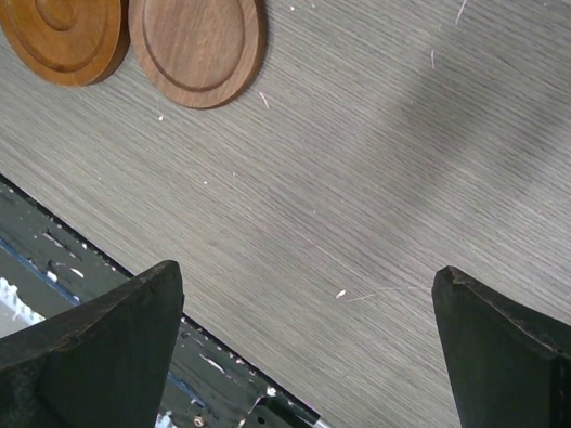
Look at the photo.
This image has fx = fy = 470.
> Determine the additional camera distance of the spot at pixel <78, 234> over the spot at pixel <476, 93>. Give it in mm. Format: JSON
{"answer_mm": 163}
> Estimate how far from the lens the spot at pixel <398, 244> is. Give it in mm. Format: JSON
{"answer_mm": 260}
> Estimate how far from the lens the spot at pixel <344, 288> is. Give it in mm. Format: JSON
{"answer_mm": 285}
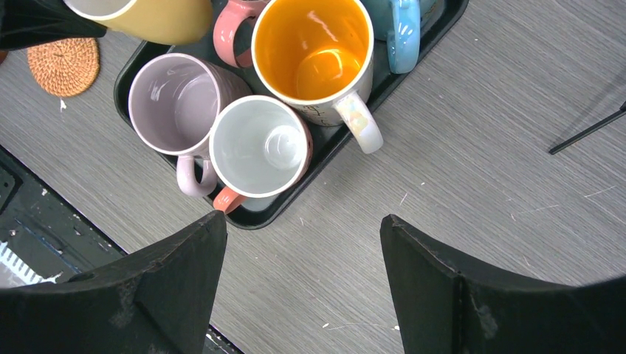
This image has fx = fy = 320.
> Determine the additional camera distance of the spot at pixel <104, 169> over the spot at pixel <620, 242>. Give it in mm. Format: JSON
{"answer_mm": 87}
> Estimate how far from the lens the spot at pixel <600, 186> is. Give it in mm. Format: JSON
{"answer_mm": 309}
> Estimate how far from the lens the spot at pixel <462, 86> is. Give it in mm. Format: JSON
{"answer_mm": 322}
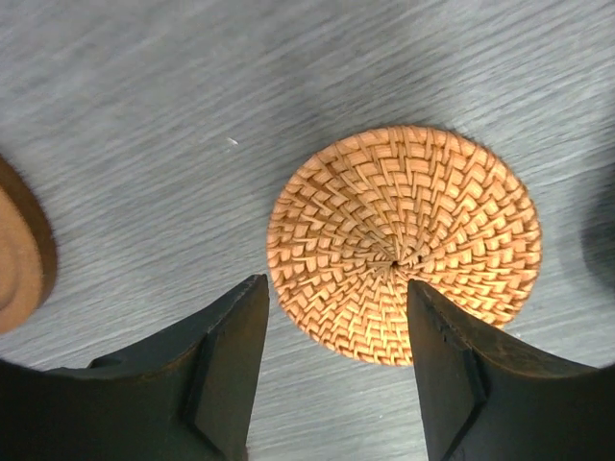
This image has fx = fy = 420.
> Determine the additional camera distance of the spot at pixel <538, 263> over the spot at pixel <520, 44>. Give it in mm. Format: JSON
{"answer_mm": 28}
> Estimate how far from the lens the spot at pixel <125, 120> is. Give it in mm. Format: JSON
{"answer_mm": 159}
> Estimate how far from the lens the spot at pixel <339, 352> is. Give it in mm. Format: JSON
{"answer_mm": 195}
